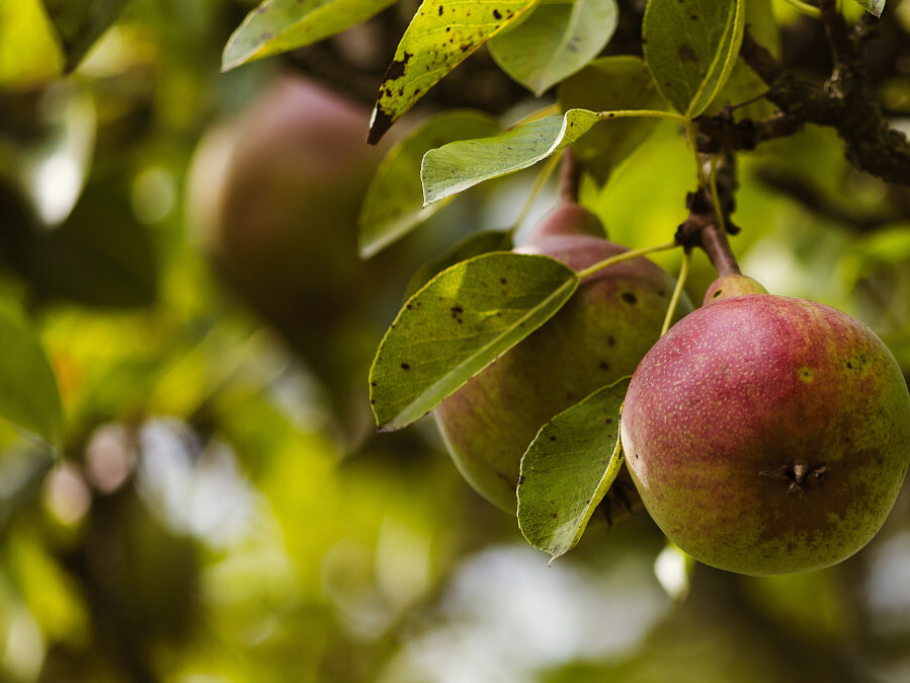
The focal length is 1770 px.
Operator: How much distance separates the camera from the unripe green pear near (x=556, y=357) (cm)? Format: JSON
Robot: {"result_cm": 42.9}
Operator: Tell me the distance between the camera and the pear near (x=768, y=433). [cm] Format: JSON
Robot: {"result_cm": 37.6}
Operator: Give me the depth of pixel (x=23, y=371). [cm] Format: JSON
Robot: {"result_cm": 51.5}
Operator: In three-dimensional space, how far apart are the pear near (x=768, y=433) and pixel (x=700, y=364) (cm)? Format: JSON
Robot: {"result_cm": 2.1}
